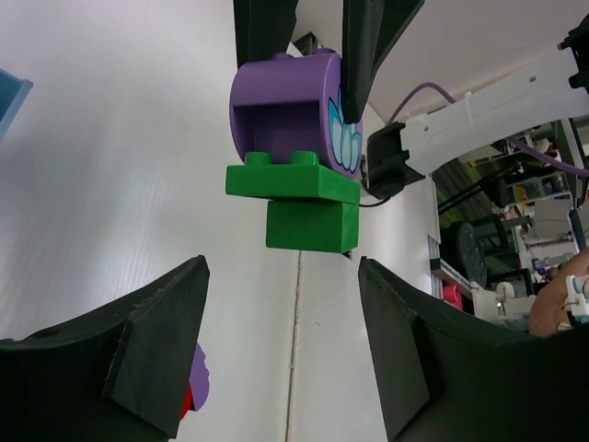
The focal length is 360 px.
| forward end effector travel left to the light blue bin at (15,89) | 12.2 cm. |
| the green brick at (319,226) camera depth | 12.7 cm. |
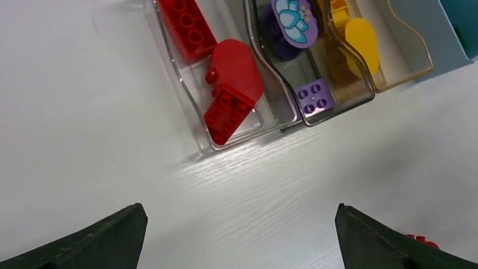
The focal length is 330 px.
| forward end effector travel left to the red lego at (188,27) | 21.2 cm. |
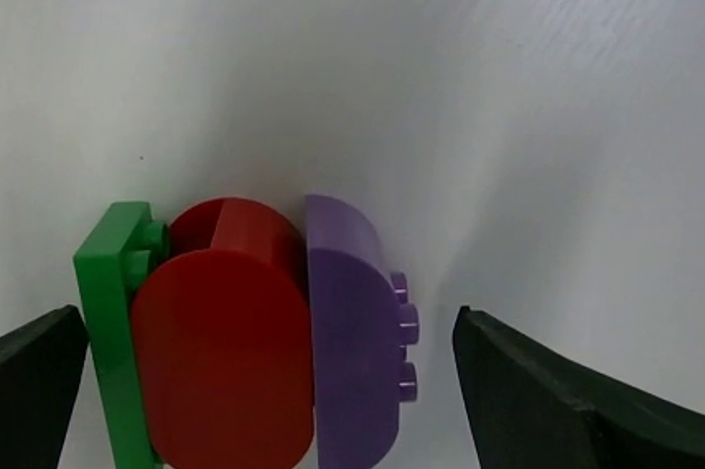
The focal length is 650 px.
| forward end effector travel left to the green brick at (127,242) | 0.8 cm. |
